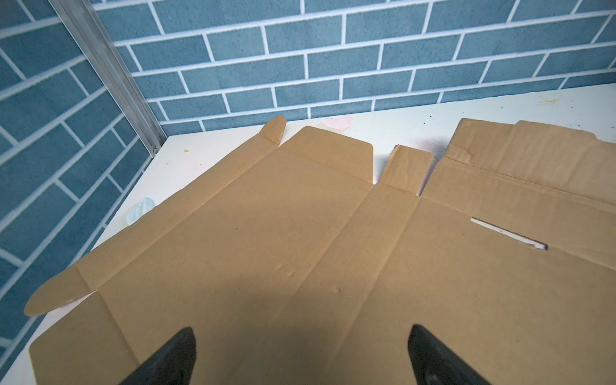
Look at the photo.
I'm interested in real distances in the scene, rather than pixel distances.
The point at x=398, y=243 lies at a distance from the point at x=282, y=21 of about 34.6 cm.
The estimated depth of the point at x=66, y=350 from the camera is 17.6 cm.
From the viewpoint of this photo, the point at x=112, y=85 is 35.8 cm away.
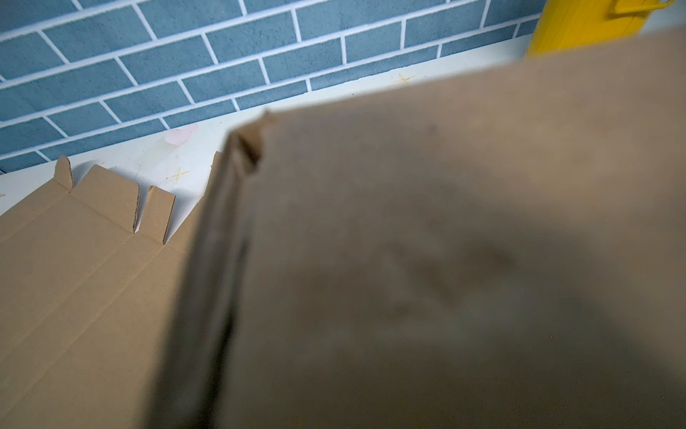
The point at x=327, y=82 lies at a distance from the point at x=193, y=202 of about 28.4 cm.
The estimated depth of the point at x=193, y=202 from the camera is 27.5 cm.
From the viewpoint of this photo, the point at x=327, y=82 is 40.2 cm away.
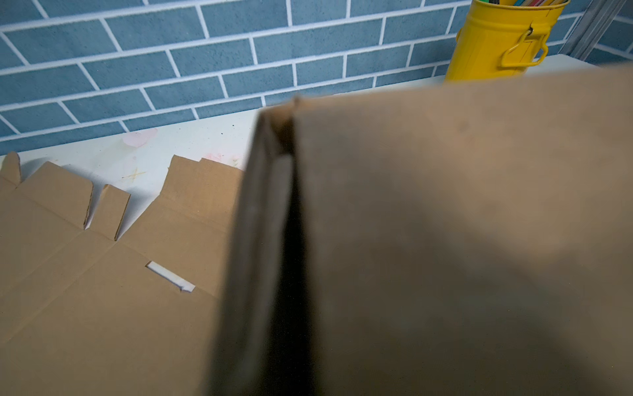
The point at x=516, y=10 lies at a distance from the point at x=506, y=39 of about 2.3 cm.
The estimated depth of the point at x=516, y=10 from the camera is 23.8 cm.
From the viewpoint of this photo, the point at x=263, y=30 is 34.4 cm away.
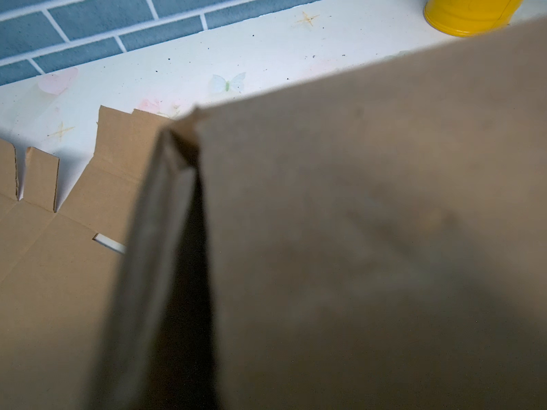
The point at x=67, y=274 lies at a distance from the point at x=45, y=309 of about 2.7 cm.
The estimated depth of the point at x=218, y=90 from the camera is 27.7 cm.
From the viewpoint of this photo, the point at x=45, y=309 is 17.0 cm away.
